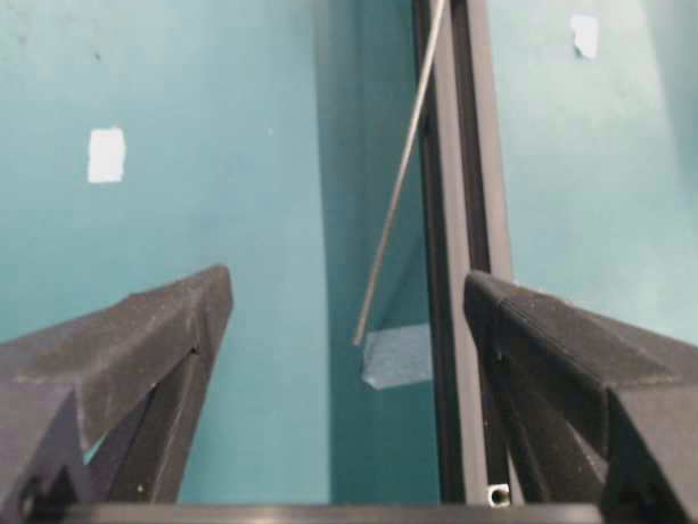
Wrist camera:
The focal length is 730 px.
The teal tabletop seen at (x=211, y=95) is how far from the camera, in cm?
24.4
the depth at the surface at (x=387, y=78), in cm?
26.2
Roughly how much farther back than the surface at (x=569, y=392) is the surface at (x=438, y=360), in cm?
9.2
